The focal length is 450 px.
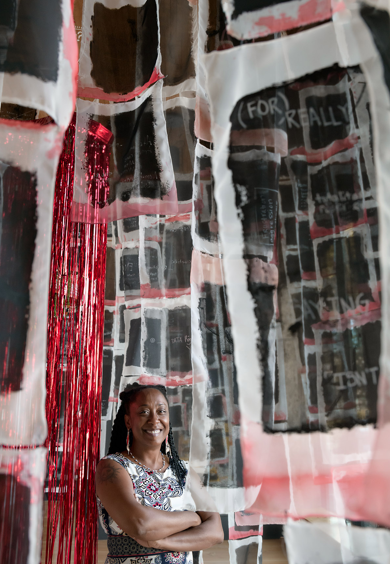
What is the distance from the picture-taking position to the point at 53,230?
40.9 inches

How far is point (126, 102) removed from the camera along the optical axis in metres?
0.94

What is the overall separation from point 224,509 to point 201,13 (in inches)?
33.4

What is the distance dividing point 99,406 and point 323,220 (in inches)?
31.1

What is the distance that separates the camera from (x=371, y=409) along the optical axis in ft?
1.99

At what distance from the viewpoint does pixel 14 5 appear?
0.74 m

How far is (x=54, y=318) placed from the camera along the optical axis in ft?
3.57

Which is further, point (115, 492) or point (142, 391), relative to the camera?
point (142, 391)

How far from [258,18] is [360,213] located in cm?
38

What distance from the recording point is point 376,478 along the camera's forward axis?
588 mm

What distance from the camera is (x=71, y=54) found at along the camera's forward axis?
77 cm

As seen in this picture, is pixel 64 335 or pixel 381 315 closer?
pixel 381 315

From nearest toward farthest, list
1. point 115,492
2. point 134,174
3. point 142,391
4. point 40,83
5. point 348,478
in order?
point 348,478 → point 40,83 → point 134,174 → point 115,492 → point 142,391

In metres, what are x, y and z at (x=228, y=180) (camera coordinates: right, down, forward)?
(0.05, -0.16, 0.72)

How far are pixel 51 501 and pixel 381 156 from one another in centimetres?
112

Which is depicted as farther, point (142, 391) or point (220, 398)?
point (142, 391)

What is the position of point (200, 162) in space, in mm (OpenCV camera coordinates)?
(10, -221, 822)

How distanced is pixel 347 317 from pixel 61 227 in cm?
69

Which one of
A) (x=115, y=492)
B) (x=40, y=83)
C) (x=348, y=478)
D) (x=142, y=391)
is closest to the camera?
(x=348, y=478)

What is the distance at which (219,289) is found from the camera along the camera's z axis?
0.75m

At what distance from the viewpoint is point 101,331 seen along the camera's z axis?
3.83ft

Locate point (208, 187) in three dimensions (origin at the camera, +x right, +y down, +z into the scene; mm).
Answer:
(24, -169, 793)

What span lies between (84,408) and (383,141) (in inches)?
35.8
